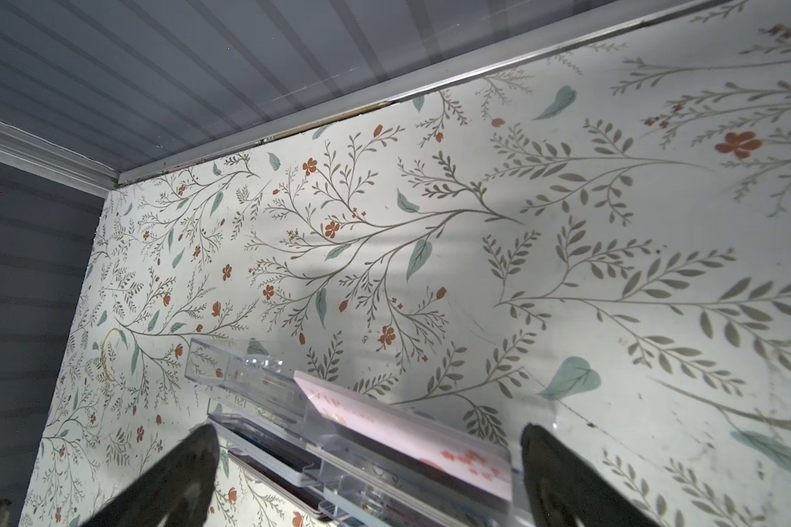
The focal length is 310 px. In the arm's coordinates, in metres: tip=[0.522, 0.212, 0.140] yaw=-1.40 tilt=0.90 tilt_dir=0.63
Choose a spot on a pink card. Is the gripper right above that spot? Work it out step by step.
Pink card: pixel (400, 432)
Spot straight below the gripper: (396, 432)
Offset right in the image ≈ 0.001 m
Offset up in the image ≈ 0.001 m
Image right, in the arm's axes = (cos(yaw), sin(yaw)) = (cos(-1.40), sin(-1.40)) = (0.170, -0.985)
Image up, in the arm's axes = (-sin(yaw), cos(yaw)) = (0.985, 0.170)
Move = offset right × image right + offset up × image up = 0.001 × (0.170, -0.985) + 0.001 × (0.985, 0.170) = (0.001, -0.001) m
New position = tip + move = (0.522, 0.212) + (0.001, -0.001) = (0.523, 0.211) m
Distance to move = √(0.001² + (-0.001)²) = 0.001 m
Lined up (within 0.02 m)? 0.001 < 0.02, so yes
